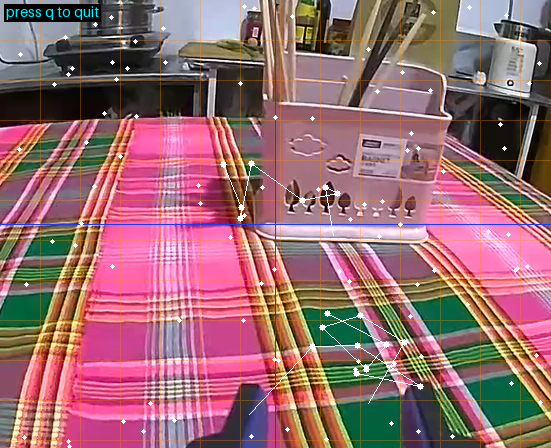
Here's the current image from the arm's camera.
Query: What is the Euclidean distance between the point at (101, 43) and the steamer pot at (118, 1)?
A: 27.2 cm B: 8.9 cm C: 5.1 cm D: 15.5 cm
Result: D
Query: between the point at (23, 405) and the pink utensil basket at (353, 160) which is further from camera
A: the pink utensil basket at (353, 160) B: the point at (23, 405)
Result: A
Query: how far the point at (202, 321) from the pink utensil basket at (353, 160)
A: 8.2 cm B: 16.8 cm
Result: B
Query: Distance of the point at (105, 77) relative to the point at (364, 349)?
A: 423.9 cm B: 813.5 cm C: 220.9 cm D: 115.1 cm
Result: D
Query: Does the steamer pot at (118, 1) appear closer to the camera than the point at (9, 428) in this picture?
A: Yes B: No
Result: B
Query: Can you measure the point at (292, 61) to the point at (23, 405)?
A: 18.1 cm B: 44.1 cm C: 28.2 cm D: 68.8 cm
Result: C
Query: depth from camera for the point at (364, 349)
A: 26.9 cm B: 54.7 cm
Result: A
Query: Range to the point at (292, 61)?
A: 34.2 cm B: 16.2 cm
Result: A
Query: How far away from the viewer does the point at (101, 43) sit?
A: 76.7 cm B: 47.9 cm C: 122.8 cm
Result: C
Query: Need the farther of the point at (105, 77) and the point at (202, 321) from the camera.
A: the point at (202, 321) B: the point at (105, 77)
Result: B
